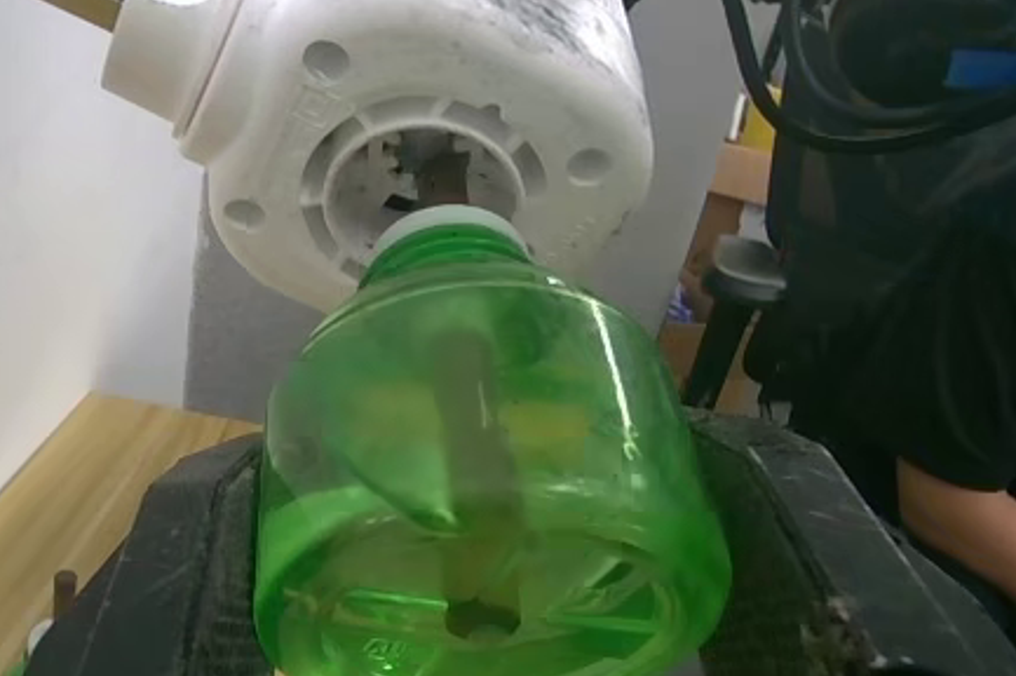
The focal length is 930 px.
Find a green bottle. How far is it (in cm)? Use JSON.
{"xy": [486, 541], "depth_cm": 7.5}
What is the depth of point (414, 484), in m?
0.074
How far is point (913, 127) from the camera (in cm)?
28.9
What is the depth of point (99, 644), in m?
0.064
